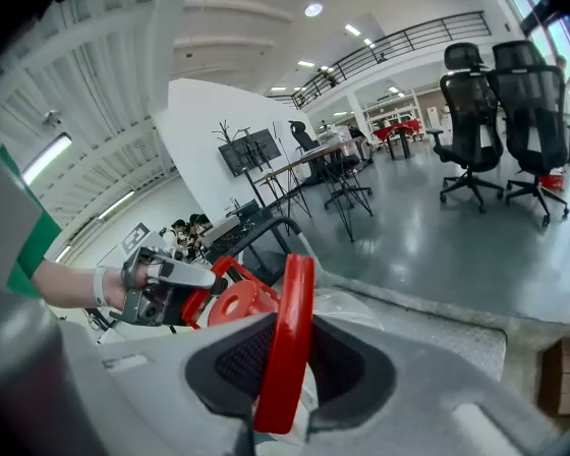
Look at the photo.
est. distance the red handle seen at (284, 332) to the point at (160, 172): 18 feet
est. distance the point at (373, 181) to the point at (355, 151): 4 feet
est. distance the point at (167, 132) to the point at (409, 179): 11 feet
est. distance the point at (383, 166) to the point at (271, 106): 10 feet
camera depth of the point at (373, 181): 7 feet
sensor-to-point at (167, 132) distance: 6 feet
